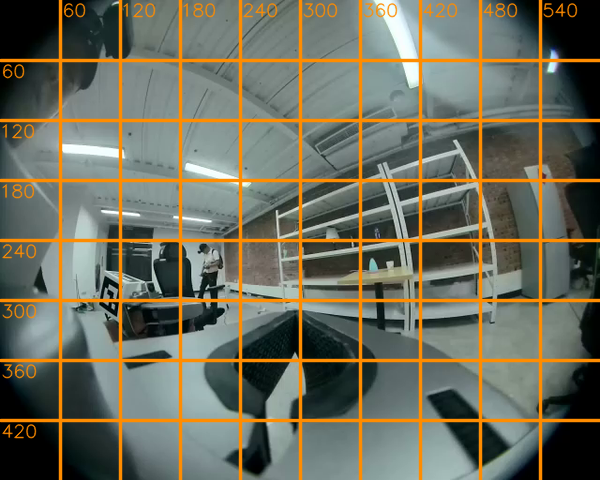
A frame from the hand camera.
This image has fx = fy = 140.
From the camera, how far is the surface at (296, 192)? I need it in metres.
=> The distance from the camera to the surface at (296, 192) is 3.23m.
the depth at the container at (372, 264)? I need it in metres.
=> Seen from the camera, the container at (372, 264) lies at a depth of 1.26m.
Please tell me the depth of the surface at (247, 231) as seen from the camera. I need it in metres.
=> The image puts the surface at (247, 231) at a depth of 4.75m.
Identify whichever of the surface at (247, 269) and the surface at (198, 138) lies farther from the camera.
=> Comparing the surface at (198, 138) and the surface at (247, 269), the more distant object is the surface at (247, 269).
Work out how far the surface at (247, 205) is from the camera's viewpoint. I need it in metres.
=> The estimated depth of the surface at (247, 205) from the camera is 4.33m.
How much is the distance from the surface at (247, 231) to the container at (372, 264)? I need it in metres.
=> Measured in 3D, the distance from the surface at (247, 231) to the container at (372, 264) is 4.28m.
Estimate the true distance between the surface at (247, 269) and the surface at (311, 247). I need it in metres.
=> As the crow flies, the surface at (247, 269) to the surface at (311, 247) is 2.73m.
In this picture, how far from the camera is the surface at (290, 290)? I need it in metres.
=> The camera sees the surface at (290, 290) at a depth of 3.19m.
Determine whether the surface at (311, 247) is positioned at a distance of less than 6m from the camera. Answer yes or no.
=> yes
